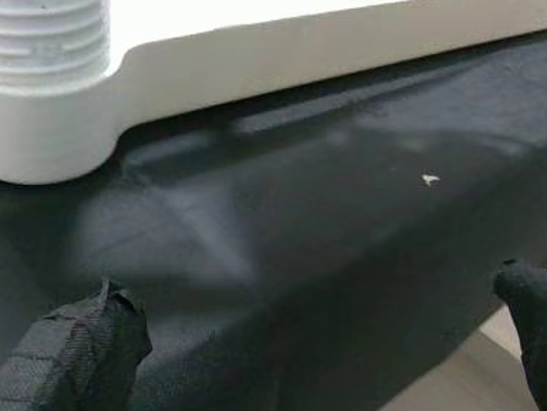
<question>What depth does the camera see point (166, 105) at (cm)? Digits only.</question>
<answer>20.8</answer>
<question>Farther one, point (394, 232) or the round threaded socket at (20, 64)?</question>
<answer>point (394, 232)</answer>
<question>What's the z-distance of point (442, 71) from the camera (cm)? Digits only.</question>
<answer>29.5</answer>
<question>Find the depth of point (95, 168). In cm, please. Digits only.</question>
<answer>18.3</answer>
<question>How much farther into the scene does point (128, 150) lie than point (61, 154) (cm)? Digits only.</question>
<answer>2.6</answer>
